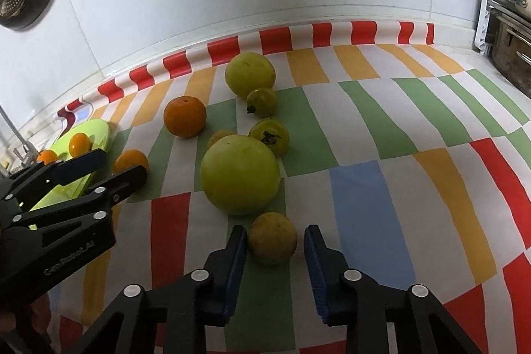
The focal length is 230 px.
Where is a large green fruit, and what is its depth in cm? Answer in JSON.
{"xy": [239, 171], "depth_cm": 12.4}
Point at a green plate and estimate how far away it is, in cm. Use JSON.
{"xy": [96, 129], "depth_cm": 23.6}
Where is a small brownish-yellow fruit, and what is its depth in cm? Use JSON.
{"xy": [272, 235], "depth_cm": 11.3}
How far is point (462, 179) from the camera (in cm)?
13.5
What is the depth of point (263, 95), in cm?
19.6
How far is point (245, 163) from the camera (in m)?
0.12
